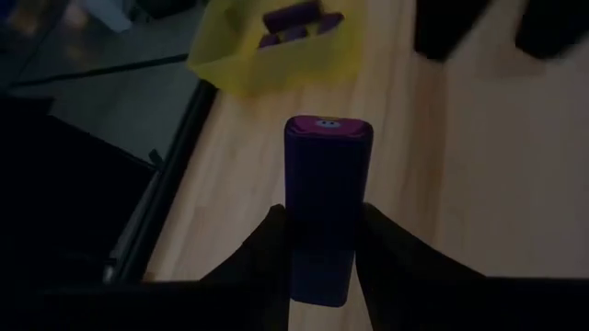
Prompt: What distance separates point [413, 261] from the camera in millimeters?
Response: 65

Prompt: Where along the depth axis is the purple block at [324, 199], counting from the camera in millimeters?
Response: 92

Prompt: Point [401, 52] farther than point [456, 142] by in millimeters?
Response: 58

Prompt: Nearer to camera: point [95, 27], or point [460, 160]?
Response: point [460, 160]

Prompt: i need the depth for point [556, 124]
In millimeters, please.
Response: 206

